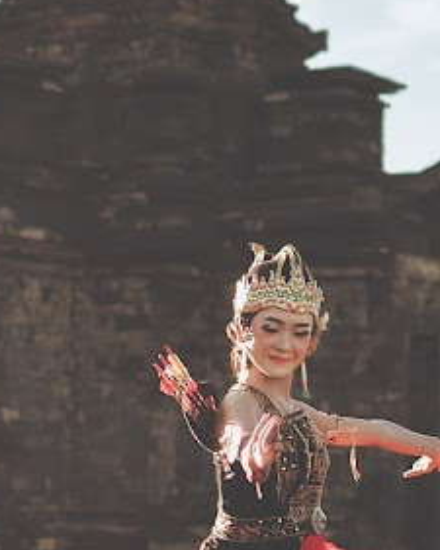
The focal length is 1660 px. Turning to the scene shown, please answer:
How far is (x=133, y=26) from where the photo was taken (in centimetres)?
2102

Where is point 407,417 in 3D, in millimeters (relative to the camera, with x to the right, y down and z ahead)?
(2246, 1708, 19784)

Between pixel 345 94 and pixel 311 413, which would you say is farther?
pixel 345 94

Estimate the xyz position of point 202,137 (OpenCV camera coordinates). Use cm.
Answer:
(-22, -171, 2069)

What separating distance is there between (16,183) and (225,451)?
46.3ft

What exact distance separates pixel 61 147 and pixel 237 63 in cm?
249

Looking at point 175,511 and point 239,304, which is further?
point 175,511

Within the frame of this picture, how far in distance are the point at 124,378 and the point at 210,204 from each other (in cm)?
237

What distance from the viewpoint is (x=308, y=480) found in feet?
20.1

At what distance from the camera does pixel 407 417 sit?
19.8 m

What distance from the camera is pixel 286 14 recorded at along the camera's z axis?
22.1 m

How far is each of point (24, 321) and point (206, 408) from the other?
13826 millimetres

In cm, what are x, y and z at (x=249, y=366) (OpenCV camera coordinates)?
(11, 36, 641)

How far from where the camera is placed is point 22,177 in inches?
788

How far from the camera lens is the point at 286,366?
636cm

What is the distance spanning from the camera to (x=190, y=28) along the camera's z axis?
2096cm

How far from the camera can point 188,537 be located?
19.2m

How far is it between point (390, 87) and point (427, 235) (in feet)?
6.17

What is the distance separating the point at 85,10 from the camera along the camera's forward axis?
69.9 feet

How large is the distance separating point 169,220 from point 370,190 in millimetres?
2444

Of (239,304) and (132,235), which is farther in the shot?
(132,235)
